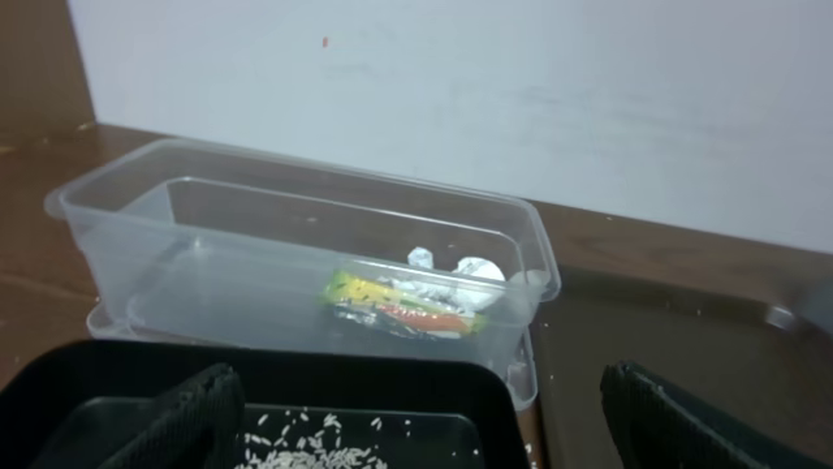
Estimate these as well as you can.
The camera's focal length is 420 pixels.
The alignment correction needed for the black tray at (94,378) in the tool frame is 19.6 centimetres to the left and 11.6 centimetres down.
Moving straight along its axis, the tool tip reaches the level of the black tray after 11.7 centimetres.
